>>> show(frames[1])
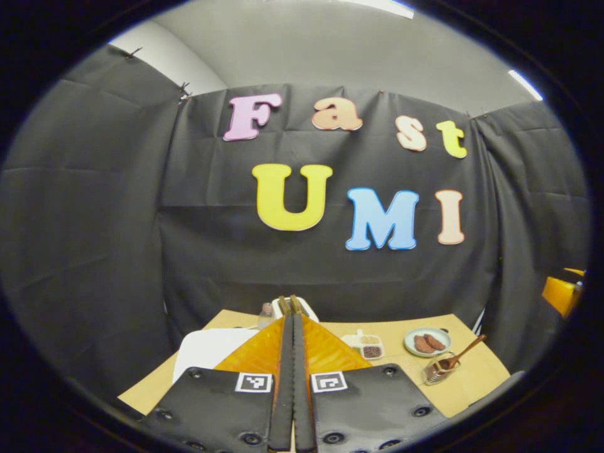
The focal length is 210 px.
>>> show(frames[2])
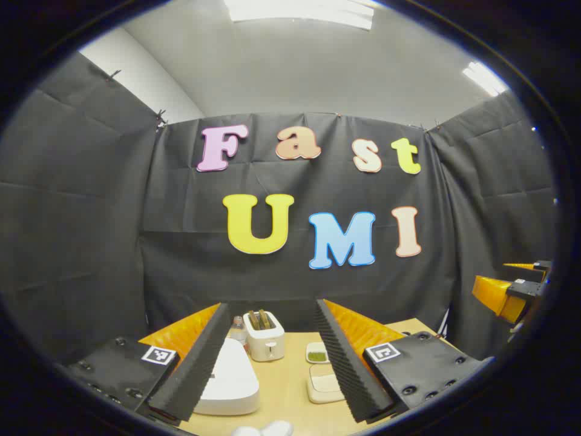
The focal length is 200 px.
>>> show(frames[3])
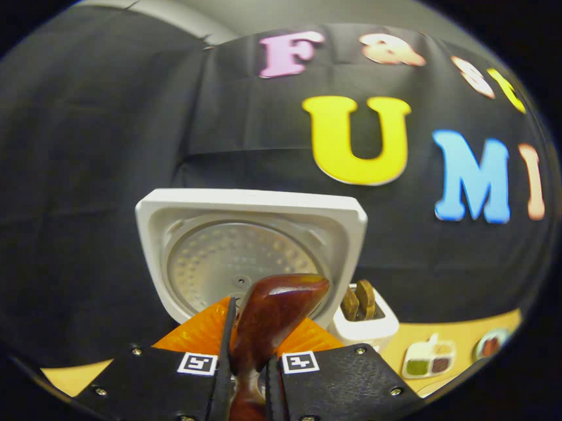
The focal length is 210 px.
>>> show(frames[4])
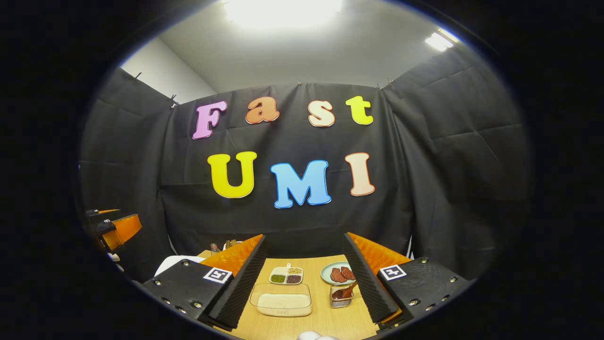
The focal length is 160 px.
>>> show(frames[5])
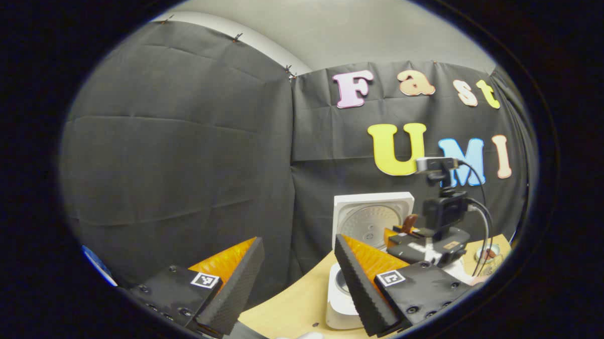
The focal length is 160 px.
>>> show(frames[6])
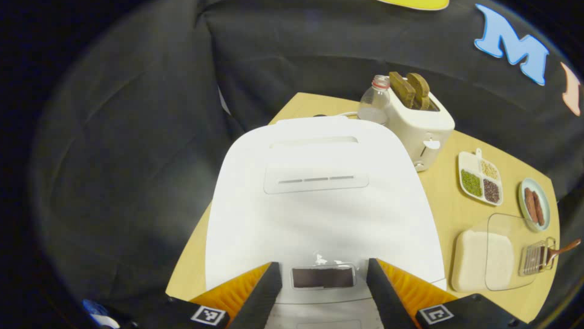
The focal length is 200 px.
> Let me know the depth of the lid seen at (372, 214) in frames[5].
around 44.9cm
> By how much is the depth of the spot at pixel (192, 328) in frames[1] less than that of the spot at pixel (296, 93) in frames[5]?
29.7cm
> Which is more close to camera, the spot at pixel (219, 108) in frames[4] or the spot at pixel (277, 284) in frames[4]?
the spot at pixel (277, 284) in frames[4]
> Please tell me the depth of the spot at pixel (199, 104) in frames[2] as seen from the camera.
around 230.5cm
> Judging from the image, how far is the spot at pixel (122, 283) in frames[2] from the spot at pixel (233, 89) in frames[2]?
around 284.9cm
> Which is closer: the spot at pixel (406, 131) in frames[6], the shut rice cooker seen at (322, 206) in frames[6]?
the shut rice cooker seen at (322, 206) in frames[6]
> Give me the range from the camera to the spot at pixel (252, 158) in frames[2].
around 106.3cm
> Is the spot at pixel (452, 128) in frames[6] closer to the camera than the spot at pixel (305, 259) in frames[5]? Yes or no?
yes
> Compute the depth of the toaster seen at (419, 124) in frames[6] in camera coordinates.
around 30.6cm
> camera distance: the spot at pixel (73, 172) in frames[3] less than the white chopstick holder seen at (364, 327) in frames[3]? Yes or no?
no
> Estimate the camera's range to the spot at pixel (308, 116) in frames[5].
around 114.2cm
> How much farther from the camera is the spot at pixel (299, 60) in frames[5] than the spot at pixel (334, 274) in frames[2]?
144.9cm
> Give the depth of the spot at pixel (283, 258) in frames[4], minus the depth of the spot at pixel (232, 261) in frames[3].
63.8cm
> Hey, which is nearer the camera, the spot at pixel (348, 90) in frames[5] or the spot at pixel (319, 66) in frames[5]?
the spot at pixel (348, 90) in frames[5]
